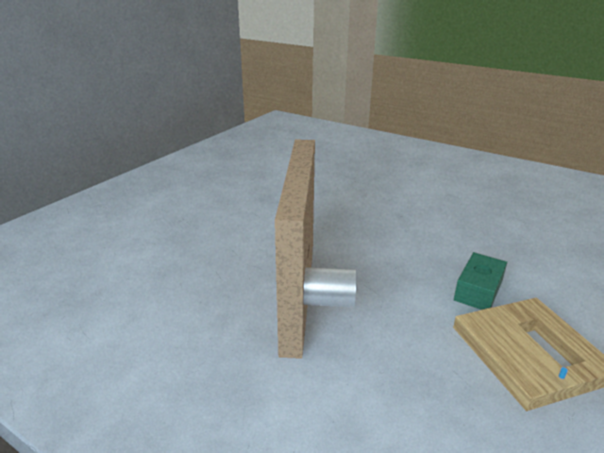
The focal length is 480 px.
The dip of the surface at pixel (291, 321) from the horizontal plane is 90°.
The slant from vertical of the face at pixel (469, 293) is 0°.
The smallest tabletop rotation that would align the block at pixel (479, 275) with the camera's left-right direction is 59°.
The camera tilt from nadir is 60°.
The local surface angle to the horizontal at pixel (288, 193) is 0°.
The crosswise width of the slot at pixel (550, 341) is 23 millimeters.
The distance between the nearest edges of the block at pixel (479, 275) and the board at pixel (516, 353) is 8 millimeters.
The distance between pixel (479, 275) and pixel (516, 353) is 96 millimeters.
